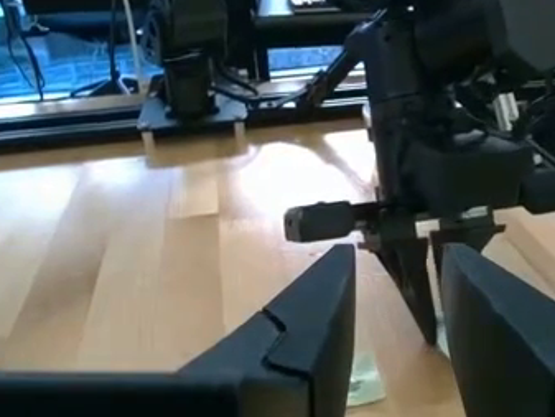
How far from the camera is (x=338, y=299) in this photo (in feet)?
0.26

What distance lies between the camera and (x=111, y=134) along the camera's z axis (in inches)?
23.98

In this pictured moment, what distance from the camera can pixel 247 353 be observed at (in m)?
0.07

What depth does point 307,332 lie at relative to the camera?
70 millimetres

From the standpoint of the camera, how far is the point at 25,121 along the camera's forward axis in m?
0.63

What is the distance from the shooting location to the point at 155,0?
57.3cm

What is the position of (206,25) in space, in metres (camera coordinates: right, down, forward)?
(-0.073, -0.193, 0.568)

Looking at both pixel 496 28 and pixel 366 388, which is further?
pixel 366 388

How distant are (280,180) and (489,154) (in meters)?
0.28

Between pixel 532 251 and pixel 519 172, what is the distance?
0.16 meters

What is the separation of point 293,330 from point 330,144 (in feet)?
1.70

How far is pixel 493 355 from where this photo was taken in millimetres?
79

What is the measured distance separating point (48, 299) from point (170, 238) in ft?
0.32

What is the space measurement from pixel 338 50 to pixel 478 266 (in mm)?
801

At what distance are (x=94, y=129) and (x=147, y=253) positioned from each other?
227 mm

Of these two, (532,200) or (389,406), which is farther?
(389,406)

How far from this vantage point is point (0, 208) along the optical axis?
20.13 inches

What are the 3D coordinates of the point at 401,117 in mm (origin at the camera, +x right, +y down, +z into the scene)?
(68, -50, 285)

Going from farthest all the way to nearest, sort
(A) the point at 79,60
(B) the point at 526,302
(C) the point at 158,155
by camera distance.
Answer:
(A) the point at 79,60
(C) the point at 158,155
(B) the point at 526,302

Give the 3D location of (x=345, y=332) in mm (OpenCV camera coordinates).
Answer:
(9, 16, 69)

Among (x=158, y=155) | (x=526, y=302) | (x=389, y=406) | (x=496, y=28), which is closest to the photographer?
(x=526, y=302)

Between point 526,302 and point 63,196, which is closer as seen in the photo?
point 526,302

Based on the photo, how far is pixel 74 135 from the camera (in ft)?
1.99
